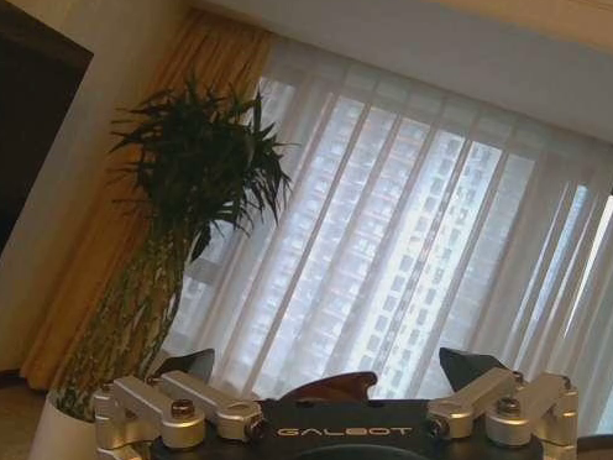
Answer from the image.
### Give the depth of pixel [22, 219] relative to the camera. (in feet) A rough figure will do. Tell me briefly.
About 7 feet from the camera.

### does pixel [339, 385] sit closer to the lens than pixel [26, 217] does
Yes

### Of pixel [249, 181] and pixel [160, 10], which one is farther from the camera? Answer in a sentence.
It would be pixel [160, 10].

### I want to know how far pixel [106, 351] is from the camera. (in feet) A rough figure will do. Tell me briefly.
Approximately 6 feet.

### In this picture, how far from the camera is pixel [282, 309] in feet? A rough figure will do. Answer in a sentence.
That's 8 feet.

